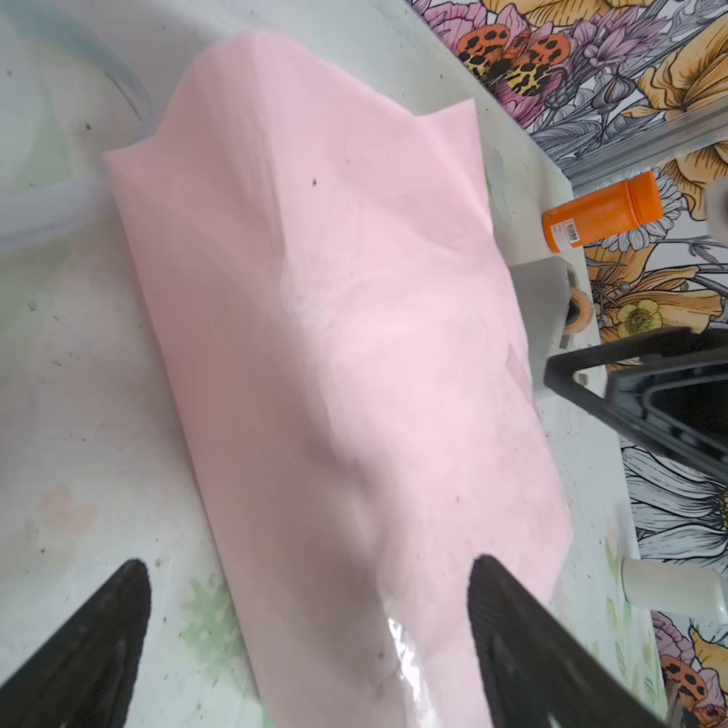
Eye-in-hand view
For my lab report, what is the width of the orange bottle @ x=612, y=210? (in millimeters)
50 mm
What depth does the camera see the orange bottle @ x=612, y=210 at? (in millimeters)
457 mm
